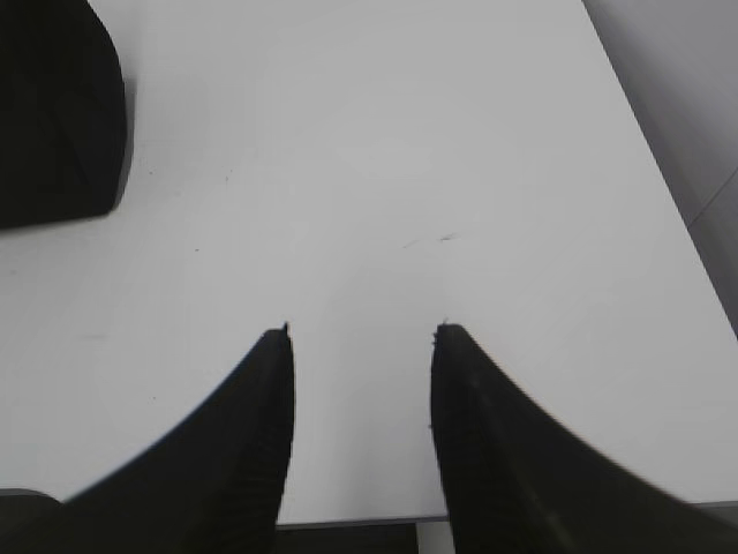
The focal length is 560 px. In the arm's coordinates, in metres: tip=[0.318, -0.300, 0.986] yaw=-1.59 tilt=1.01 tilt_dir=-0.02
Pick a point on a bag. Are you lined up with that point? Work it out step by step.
Bag: pixel (58, 110)
Spot straight below the gripper: (356, 531)
Offset right in the image ≈ -0.182 m
Offset up in the image ≈ 0.226 m
Image right, in the arm's axes = (cos(yaw), sin(yaw)) = (cos(-1.59), sin(-1.59)) = (-0.019, -1.000)
Image up, in the arm's axes = (-sin(yaw), cos(yaw)) = (1.000, -0.019)
Move = offset right × image right + offset up × image up = -0.182 × (-0.019, -1.000) + 0.226 × (1.000, -0.019) = (0.229, 0.178) m
Target = tip + move = (0.318, -0.300) + (0.229, 0.178) = (0.547, -0.122) m
Distance to move = √(0.229² + 0.178²) = 0.290 m
Lined up (within 0.02 m)? 0.290 ≥ 0.02, so no
